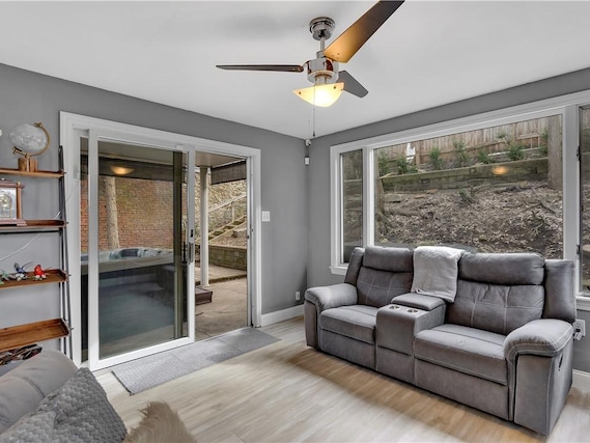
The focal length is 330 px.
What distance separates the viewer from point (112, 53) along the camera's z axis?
227cm

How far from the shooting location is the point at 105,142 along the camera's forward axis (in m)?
2.96

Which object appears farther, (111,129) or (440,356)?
(111,129)

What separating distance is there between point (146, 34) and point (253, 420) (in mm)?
2593

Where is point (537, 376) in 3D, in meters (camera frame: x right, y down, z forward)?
(1.47, 0.94, 1.98)

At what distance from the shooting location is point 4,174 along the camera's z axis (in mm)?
2383

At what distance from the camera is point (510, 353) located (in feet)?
6.88

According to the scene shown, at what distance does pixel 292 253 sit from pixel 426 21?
3162 millimetres

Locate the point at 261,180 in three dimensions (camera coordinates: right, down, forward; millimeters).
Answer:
(-421, -525, 4136)

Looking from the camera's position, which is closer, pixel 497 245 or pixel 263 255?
pixel 497 245

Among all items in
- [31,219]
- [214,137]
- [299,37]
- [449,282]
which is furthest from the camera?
[214,137]

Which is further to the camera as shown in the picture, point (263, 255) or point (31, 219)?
point (263, 255)

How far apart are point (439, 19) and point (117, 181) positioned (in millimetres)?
2869

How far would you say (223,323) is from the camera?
426 cm

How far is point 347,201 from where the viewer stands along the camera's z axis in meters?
4.35

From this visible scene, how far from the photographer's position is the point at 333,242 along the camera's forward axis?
4348mm

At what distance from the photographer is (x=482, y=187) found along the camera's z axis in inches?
130

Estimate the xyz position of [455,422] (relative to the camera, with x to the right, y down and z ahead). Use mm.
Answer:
(1054, 1320, 2142)

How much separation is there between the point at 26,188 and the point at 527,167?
4.22m

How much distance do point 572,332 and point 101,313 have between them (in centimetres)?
378

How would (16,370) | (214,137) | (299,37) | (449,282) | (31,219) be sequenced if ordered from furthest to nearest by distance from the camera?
1. (214,137)
2. (449,282)
3. (31,219)
4. (299,37)
5. (16,370)

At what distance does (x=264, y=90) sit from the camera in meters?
2.92

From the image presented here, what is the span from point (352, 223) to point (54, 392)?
3713 mm
